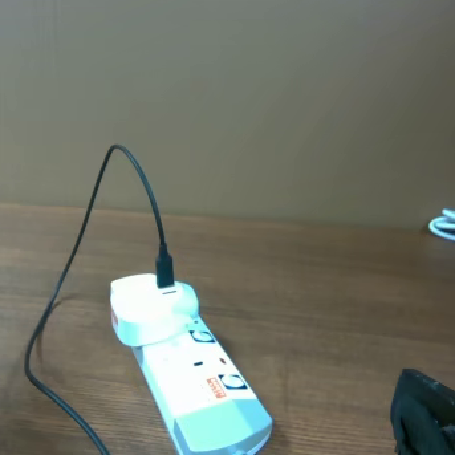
> My hand camera: how far up or down to the socket near column 210, row 393 from my aim?
15.8 centimetres down
> Tool tip moves 38 centimetres along its heading. Still short of the socket near column 210, row 393 afterwards?
no
> Measure the gap from the fingertips to the white adapter near column 153, row 309.
~24.5 centimetres
> Lateral offset, tool tip to the socket near column 210, row 393?
1.6 centimetres right
